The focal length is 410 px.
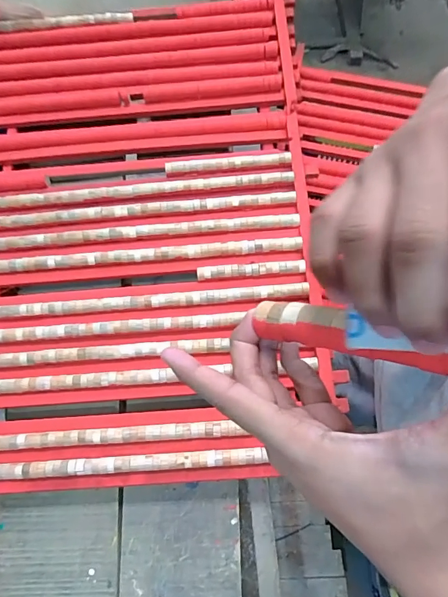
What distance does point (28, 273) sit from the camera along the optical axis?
671mm

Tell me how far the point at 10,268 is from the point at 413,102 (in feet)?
3.64

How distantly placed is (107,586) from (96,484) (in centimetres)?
15.3

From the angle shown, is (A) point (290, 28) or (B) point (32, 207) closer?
(B) point (32, 207)

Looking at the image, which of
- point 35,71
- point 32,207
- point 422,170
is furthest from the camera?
point 35,71

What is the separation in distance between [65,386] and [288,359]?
1.472 ft

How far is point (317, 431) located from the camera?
0.18m

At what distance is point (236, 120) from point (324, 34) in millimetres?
1411

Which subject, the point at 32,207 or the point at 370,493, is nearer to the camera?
the point at 370,493

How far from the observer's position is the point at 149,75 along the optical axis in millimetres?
807

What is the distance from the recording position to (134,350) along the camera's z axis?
60.7cm

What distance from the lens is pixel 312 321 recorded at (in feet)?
0.69

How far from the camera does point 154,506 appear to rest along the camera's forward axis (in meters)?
0.59

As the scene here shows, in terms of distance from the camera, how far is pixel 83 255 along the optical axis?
0.67 metres

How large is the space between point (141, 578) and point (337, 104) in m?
1.21

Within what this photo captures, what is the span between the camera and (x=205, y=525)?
577 mm

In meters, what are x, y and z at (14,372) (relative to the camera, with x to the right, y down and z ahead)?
(-0.317, 0.115, 0.608)

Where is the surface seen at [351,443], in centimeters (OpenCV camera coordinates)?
(5.6, 6.4, 17.2)

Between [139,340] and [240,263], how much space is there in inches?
8.01

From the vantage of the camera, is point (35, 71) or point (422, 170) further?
point (35, 71)

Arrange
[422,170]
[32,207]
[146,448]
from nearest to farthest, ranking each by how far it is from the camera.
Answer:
[422,170], [146,448], [32,207]

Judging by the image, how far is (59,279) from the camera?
2.197 ft

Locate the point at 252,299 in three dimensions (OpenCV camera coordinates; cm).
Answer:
(4.3, 0.5, 63.1)
